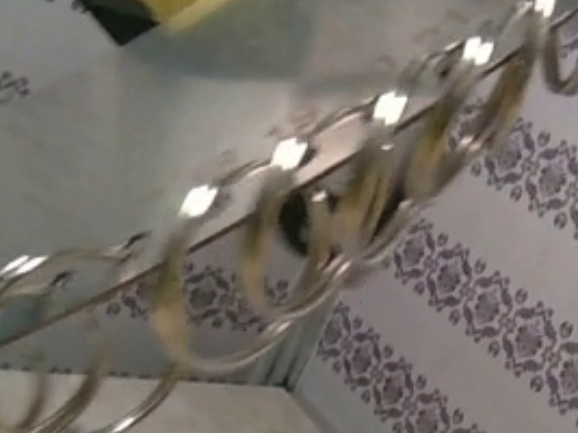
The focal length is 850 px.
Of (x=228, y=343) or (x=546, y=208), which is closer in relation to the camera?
(x=546, y=208)

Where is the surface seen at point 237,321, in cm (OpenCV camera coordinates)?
(-5.6, 11.7, 96.1)

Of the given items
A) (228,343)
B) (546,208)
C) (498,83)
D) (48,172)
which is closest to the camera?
(498,83)

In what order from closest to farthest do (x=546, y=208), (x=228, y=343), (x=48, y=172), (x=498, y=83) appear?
1. (x=498, y=83)
2. (x=48, y=172)
3. (x=546, y=208)
4. (x=228, y=343)

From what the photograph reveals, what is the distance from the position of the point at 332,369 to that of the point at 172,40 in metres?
0.852

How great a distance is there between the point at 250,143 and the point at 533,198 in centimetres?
72.3

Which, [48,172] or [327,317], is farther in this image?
[327,317]

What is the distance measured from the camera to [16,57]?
2.429ft

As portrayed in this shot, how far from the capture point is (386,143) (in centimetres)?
7.9

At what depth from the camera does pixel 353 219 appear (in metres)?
0.082

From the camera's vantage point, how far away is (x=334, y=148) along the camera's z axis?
3.23 inches

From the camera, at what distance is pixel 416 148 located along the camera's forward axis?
0.262 ft

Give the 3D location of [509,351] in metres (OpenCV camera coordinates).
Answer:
(0.202, 0.123, 0.760)

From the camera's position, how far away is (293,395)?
0.944 metres

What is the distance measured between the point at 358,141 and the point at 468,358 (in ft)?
2.458

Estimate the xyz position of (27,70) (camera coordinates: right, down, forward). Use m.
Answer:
(-0.208, -0.116, 0.749)

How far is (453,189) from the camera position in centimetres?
86.1

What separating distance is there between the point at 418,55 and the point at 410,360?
0.795 metres

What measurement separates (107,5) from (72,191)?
108 millimetres

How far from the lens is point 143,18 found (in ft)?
0.640

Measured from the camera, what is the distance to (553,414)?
70.7cm

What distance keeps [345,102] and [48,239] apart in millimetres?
38

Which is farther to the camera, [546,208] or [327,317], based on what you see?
[327,317]
